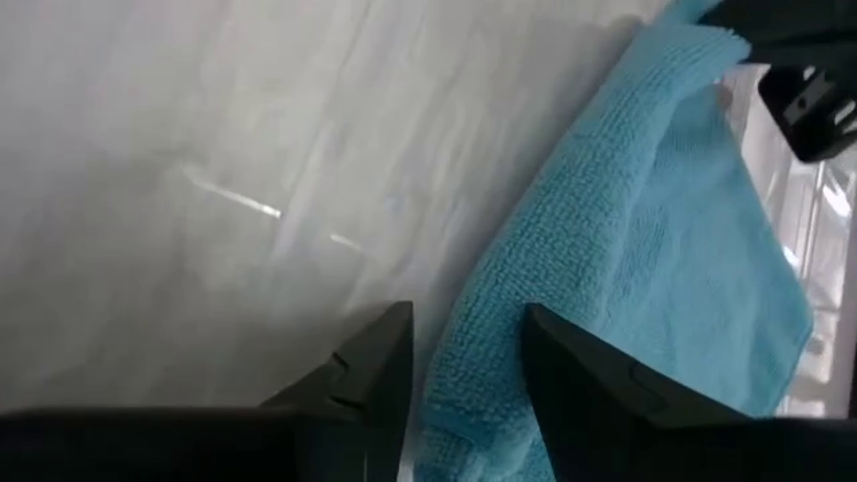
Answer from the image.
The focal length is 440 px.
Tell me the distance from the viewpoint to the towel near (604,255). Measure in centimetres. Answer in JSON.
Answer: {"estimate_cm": 11.8}
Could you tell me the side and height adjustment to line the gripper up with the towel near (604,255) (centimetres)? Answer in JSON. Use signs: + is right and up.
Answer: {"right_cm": 3.7, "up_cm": 1.1}
